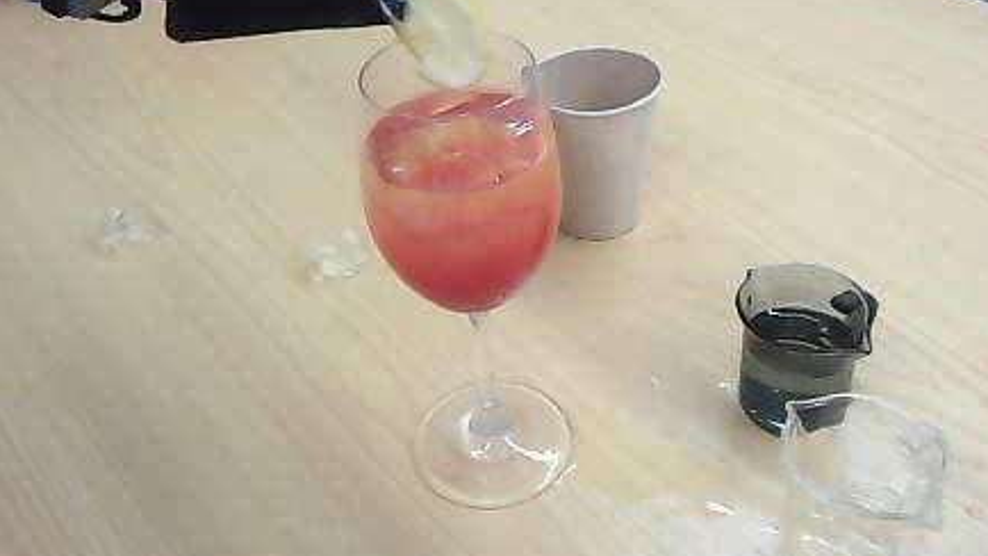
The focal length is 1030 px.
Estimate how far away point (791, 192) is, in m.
0.632
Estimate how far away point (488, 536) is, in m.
0.451
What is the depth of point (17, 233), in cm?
65.1
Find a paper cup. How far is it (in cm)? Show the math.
Location: (599, 90)
Opposite edges: (596, 48), (623, 231)
Span in pixels = √((623 − 596)² + (231 − 48)²) = 185 px
True span ≈ 10.7 cm
Distance from the camera = focal length × true span ÷ span in pixels = 1030 × 10.7 ÷ 185 = 59.6 cm
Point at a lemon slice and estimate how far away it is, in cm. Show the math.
Location: (442, 30)
Opposite edges: (407, 42), (478, 7)
Span in pixels = √((478 − 407)² + (42 − 7)²) = 79 px
True span ≈ 3.1 cm
Distance from the camera = focal length × true span ÷ span in pixels = 1030 × 3.1 ÷ 79 = 40.4 cm
